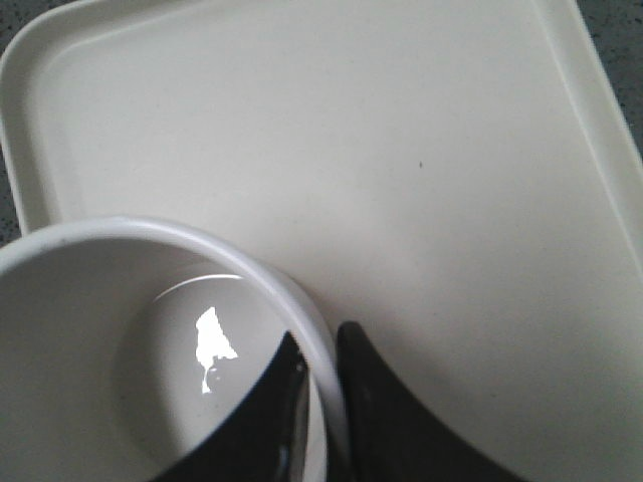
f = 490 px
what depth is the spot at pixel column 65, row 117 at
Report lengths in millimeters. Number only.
201
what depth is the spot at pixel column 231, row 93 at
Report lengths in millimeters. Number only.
199
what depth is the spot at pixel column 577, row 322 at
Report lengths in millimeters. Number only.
182
